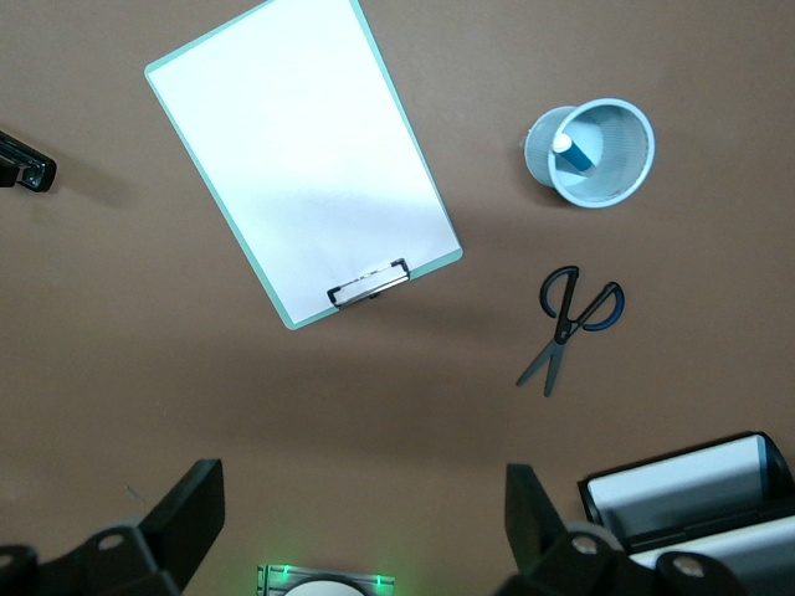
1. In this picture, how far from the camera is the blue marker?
15.1 inches
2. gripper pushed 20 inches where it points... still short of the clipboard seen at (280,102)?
No
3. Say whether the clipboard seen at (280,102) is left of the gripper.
Yes
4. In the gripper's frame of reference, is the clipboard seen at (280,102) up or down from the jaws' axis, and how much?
Up by 8.7 inches
